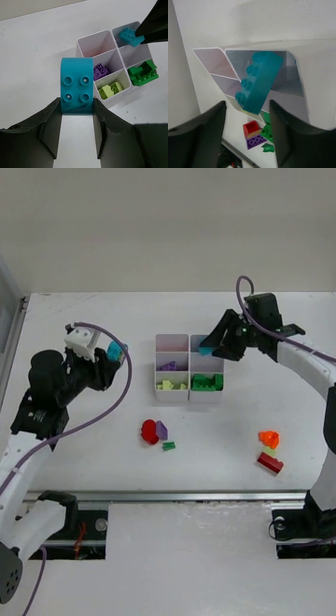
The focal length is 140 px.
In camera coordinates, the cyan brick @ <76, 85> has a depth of 13 cm.
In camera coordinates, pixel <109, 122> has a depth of 8 cm.
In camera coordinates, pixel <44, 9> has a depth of 53 cm.
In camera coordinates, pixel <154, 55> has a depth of 51 cm.
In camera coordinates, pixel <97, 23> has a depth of 54 cm.
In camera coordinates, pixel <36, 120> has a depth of 9 cm.
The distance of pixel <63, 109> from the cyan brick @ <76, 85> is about 3 cm.
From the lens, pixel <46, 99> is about 39 cm away.
